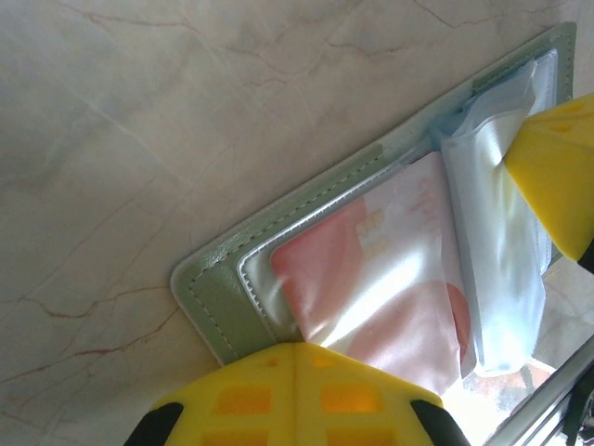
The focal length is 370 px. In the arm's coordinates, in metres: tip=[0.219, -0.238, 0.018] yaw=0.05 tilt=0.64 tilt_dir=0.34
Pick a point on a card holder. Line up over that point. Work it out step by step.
Card holder: at (234, 322)
Where the gripper would land: (285, 353)
Error right in the image ≈ -0.015 m
Error up in the image ≈ 0.016 m
Image right, in the arm's axes = (cos(yaw), sin(yaw)) = (cos(0.05), sin(0.05)) = (0.999, 0.050)
Image up, in the arm's axes = (-sin(yaw), cos(yaw)) = (-0.050, 0.999)
Move = error right × image right + error up × image up = -0.015 × (0.999, 0.050) + 0.016 × (-0.050, 0.999) = (-0.016, 0.015) m
Goal = tip + move = (0.219, -0.238) + (-0.016, 0.015) = (0.203, -0.223) m
Distance to move = √((-0.016)² + 0.015²) = 0.022 m
Lined up to begin with (within 0.02 m)? 0.022 ≥ 0.02, so no
